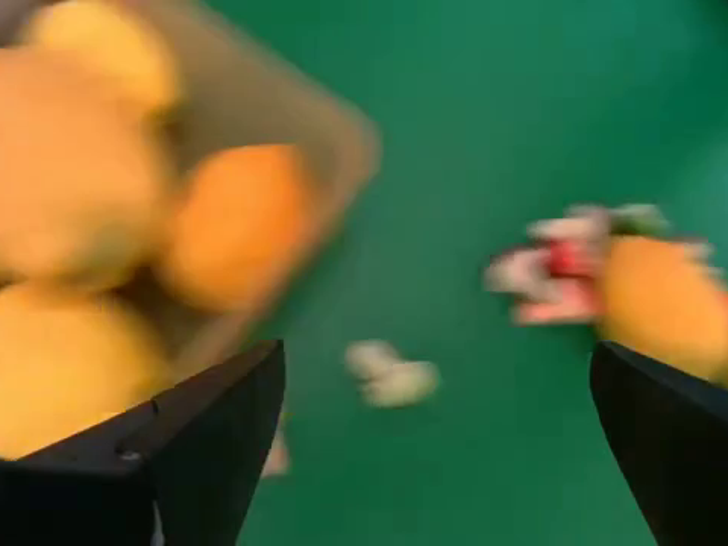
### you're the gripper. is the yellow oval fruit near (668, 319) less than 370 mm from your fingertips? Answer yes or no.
Yes

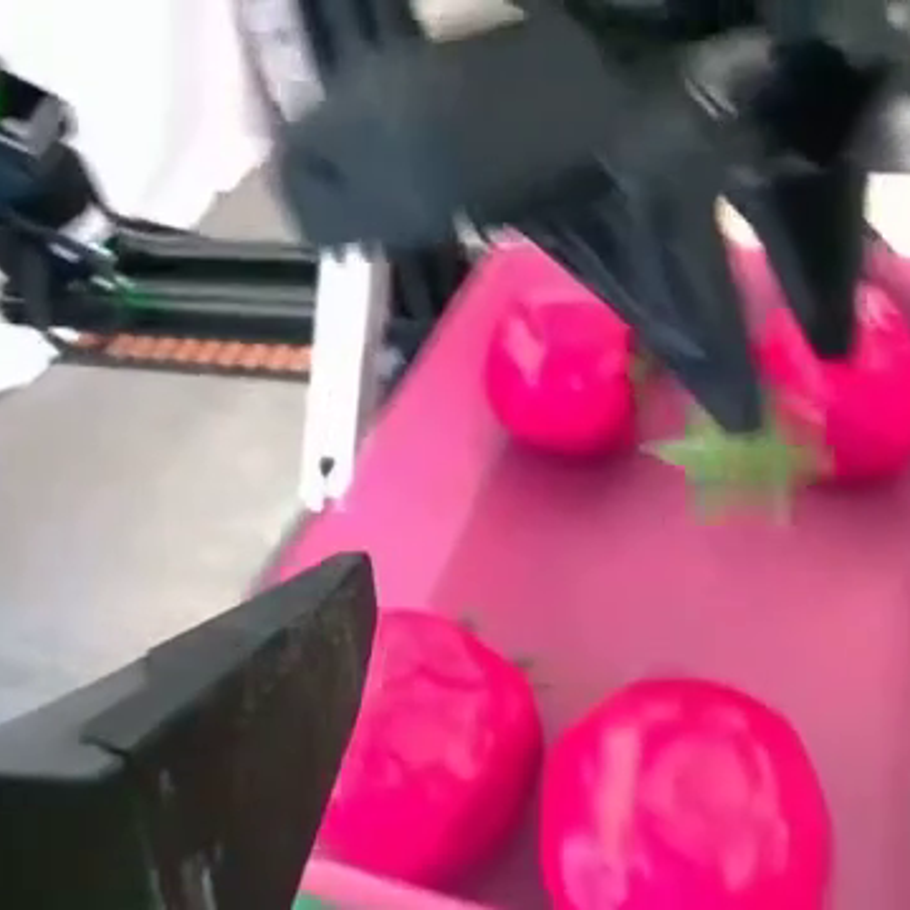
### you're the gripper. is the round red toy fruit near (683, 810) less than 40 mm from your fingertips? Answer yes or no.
No

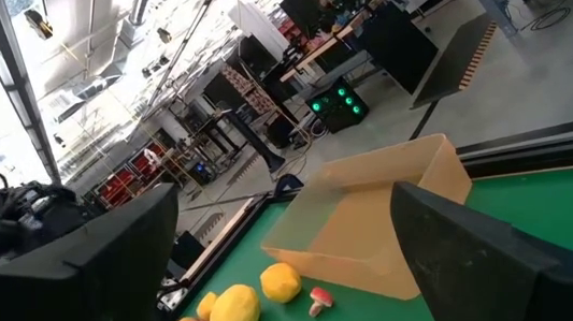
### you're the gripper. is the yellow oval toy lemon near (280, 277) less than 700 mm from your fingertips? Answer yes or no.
Yes

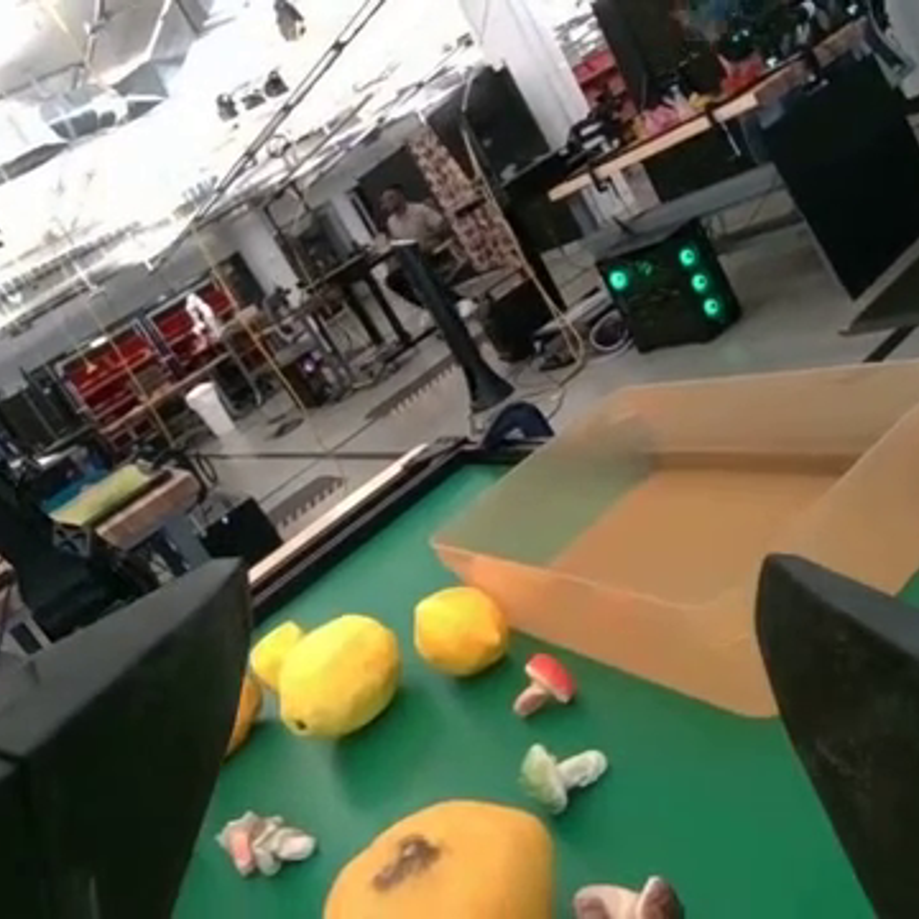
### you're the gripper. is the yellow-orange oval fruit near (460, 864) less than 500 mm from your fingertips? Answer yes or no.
Yes

